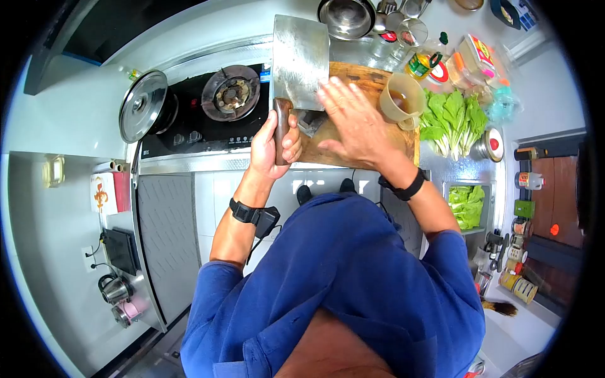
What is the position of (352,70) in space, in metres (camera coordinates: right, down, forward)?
(0.213, -0.436, 0.622)

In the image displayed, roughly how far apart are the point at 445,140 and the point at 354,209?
1.910 ft

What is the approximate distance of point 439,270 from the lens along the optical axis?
202 millimetres

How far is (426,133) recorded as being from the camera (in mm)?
616

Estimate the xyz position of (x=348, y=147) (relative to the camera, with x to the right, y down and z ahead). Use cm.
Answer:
(9.4, -6.9, 34.0)

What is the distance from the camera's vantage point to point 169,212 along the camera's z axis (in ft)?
3.868

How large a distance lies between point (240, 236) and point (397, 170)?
33.2 centimetres

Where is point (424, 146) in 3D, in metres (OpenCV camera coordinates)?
(0.523, -0.160, 0.656)

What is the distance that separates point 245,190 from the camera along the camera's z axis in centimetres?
35.9

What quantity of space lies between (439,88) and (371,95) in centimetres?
40.2

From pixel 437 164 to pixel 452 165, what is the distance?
3.33 inches

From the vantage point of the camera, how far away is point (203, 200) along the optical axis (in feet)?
5.250

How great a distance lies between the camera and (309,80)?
31.7 cm

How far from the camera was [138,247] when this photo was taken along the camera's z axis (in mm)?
782

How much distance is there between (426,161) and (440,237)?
49.8 centimetres

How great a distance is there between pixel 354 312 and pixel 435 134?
2.424 ft

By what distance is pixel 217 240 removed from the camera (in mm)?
371

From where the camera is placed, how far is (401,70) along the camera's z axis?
0.646 metres
